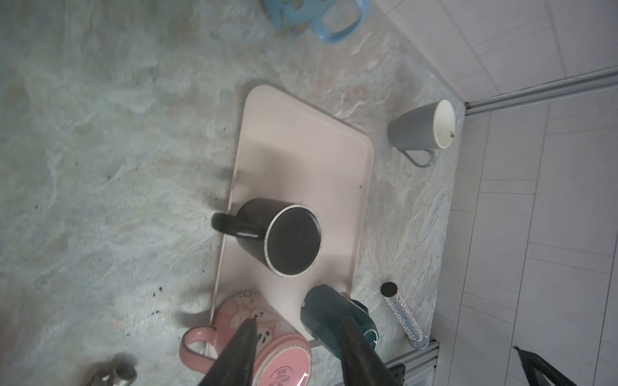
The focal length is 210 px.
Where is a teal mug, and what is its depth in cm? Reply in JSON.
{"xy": [326, 314], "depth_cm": 34.0}
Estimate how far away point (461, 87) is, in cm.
64.0
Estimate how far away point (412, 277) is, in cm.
58.8
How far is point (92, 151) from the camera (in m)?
0.218
